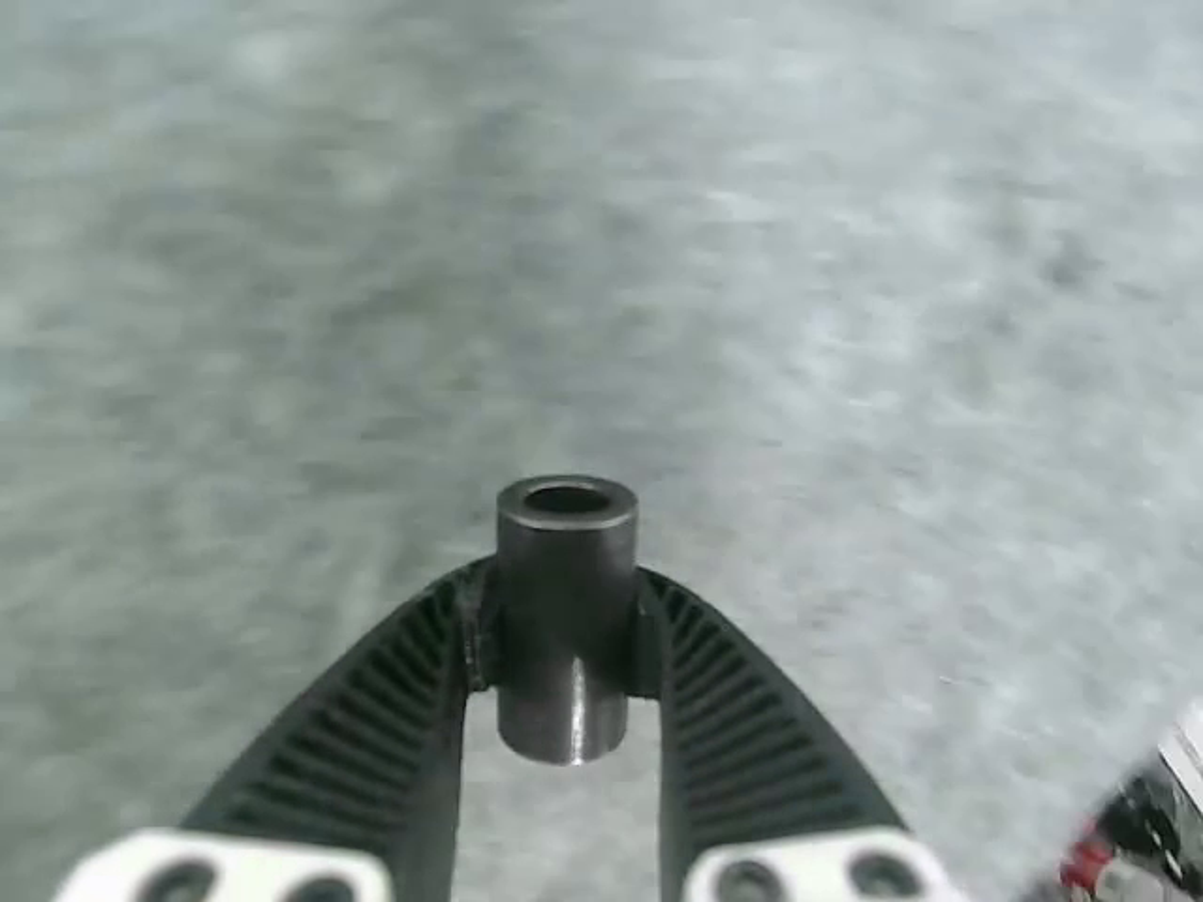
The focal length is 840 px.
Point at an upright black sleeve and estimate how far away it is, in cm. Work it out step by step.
Pixel: (566, 564)
Edge pixels: (564, 476), (564, 763)
Apparent span = 763 - 476 = 287 px
Real span: about 4.1 cm
Depth = focal length * real span / apparent span = 840 * 4.1 / 287 = 12.0 cm
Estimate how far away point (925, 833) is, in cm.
16.8
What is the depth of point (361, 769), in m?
0.088
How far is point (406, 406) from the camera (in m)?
0.143
